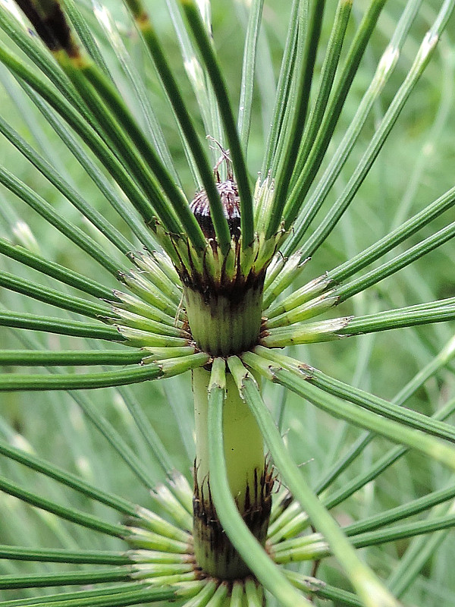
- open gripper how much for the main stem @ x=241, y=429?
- About 0.9 centimeters.
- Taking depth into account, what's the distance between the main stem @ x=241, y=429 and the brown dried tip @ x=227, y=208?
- About 3.5 centimeters.
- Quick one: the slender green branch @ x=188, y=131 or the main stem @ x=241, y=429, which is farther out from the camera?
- The main stem.
